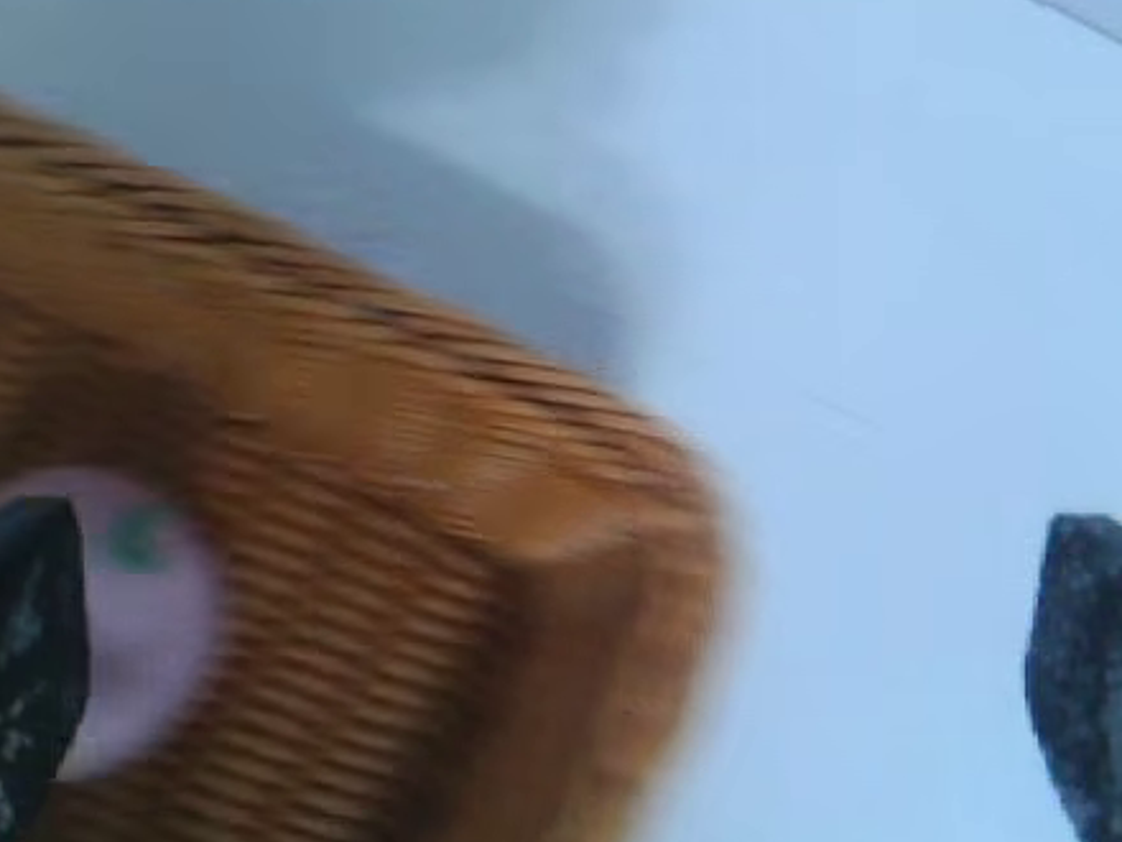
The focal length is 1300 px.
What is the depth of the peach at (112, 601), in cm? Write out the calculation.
Actual size ≈ 6.8 cm
Endpoints: (64, 468), (163, 739)
Size in pixels = √((163 − 64)² + (739 − 468)²) = 289 px
Distance from the camera = focal length × actual size ÷ size in pixels = 1300 × 6.8 ÷ 289 = 30.6 cm
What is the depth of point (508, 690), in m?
0.313
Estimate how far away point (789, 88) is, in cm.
33.7
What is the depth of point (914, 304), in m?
0.327
